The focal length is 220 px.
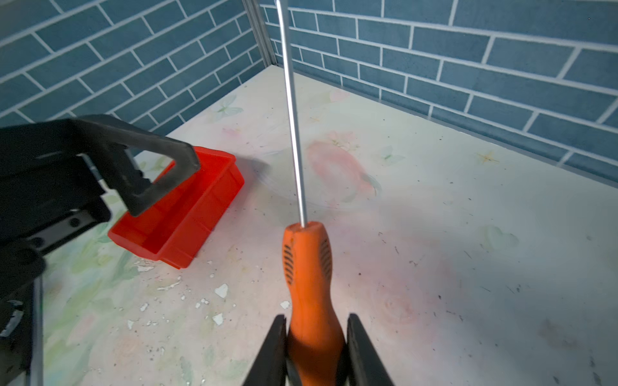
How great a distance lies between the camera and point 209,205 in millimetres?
356

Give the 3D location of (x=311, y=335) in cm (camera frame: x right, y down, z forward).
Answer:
(-0.1, 4.2, 7.2)

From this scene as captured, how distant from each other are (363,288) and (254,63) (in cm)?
69.4

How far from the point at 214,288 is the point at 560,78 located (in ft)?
1.780

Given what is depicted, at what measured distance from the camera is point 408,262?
0.288 m

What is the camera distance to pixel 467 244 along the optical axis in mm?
284

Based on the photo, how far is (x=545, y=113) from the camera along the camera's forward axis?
315 millimetres

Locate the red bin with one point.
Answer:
(187, 214)

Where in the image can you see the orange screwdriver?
(307,267)

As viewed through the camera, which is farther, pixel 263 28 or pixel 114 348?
pixel 263 28

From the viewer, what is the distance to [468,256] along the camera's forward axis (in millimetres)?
276

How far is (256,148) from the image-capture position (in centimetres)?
49.5

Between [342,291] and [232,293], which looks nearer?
[342,291]

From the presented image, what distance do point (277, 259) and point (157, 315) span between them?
0.622 feet

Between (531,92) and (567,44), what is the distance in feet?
0.200

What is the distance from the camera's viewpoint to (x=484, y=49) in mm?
322

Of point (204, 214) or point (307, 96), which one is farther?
point (307, 96)

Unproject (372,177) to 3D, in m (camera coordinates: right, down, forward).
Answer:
(0.104, -0.036, 0.379)

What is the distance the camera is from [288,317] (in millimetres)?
280
